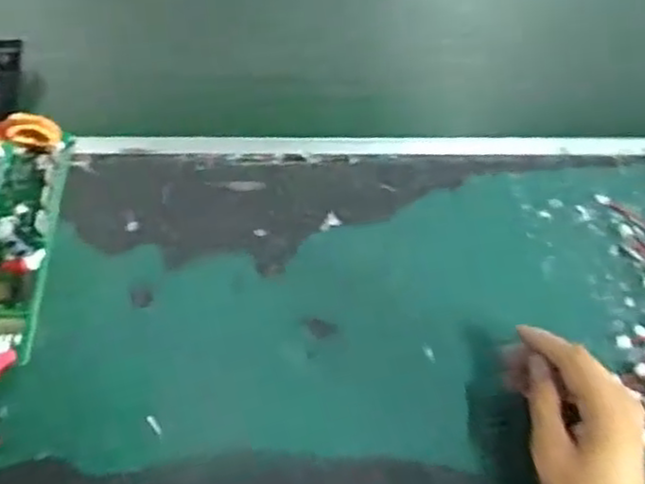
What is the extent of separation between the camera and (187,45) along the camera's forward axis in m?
0.94

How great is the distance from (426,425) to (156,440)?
18.5 cm

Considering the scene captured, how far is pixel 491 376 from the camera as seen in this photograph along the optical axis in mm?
493

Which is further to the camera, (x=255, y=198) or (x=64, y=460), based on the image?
(x=255, y=198)

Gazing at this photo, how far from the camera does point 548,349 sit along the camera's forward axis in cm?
44.6

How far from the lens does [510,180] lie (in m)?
0.56

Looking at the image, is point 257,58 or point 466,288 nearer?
point 466,288

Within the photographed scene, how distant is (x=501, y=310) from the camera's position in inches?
20.43

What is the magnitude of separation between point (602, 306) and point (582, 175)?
119 millimetres

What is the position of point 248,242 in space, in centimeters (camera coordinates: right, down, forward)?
(-5.7, 0.0, 55.5)

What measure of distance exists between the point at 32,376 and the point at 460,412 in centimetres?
30.0

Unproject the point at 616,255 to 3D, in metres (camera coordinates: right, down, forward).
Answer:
(0.223, 0.010, 0.525)

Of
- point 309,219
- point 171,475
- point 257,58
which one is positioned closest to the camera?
point 171,475

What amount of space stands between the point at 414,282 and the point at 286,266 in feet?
0.32

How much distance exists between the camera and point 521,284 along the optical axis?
0.53m

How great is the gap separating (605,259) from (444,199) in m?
0.13

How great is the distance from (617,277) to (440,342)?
0.468 ft

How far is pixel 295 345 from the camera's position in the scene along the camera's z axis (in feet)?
1.71

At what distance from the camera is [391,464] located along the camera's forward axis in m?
0.49

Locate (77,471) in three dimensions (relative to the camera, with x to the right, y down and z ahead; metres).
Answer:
(-0.165, 0.154, 0.503)

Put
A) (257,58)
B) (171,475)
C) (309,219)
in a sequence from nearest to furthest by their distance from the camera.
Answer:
(171,475) → (309,219) → (257,58)

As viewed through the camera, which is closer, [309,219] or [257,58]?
[309,219]

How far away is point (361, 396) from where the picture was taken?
0.51 metres
